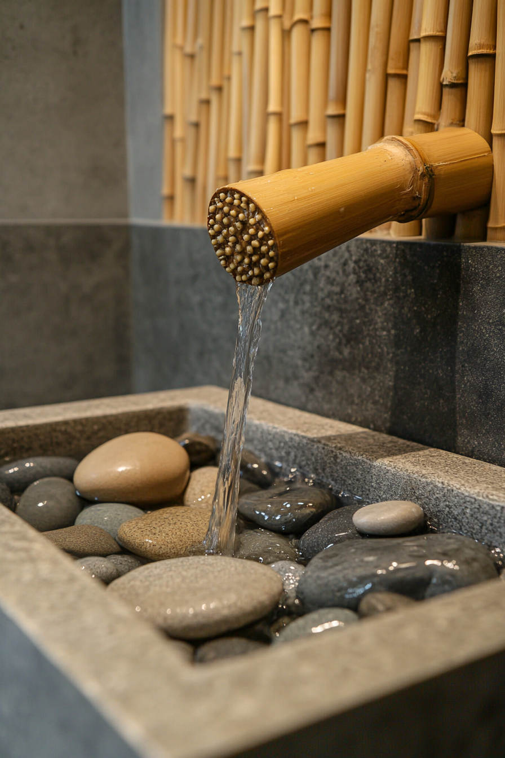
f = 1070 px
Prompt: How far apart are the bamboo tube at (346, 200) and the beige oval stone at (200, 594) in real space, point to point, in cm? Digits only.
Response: 30.9

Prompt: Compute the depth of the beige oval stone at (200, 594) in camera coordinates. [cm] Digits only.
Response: 70.9

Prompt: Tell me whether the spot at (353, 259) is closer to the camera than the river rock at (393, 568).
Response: no

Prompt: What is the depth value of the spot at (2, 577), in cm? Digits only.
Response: 65.9

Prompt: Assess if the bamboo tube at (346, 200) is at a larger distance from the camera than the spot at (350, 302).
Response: no

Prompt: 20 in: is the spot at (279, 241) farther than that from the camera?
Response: yes

